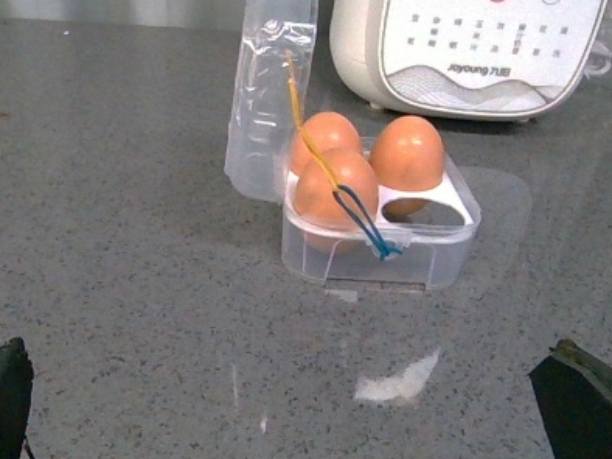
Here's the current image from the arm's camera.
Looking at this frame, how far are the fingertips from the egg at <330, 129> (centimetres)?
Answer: 25.0 centimetres
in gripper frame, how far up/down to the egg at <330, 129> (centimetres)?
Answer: down: 5.0 centimetres
